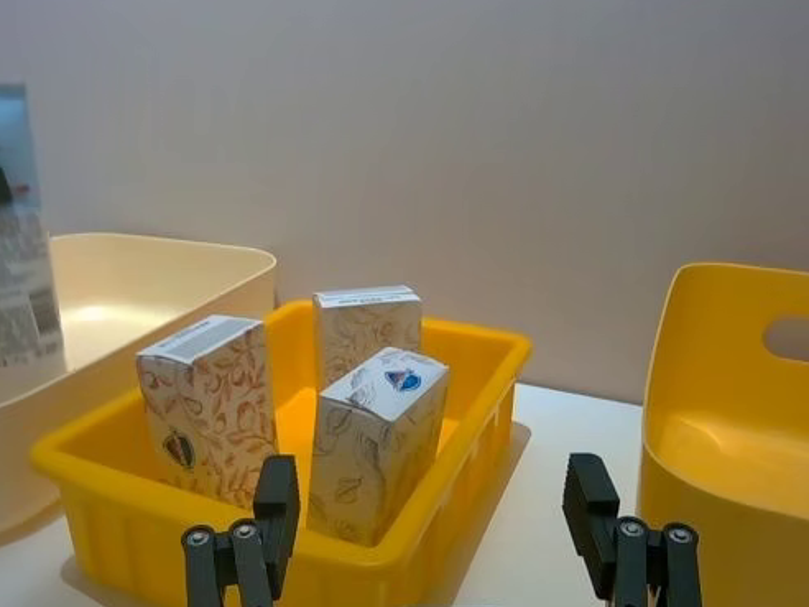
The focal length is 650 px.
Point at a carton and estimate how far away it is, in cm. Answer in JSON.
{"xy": [203, 379], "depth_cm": 30.5}
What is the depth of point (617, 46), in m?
0.415
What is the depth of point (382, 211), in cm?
51.9
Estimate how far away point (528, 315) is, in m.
0.504
